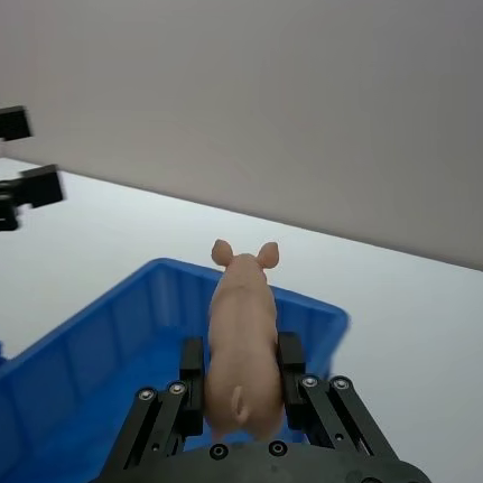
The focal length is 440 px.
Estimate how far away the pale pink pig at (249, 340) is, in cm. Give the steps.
Actual size: about 2.4 cm
Edge pixels: (209, 340), (276, 340)
Size in the image = 276 - 209 = 67 px
Depth = focal length * actual size / size in the image = 440 * 2.4 / 67 = 15.8 cm
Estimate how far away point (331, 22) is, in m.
0.48
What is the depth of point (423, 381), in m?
0.35
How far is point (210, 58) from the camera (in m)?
0.58
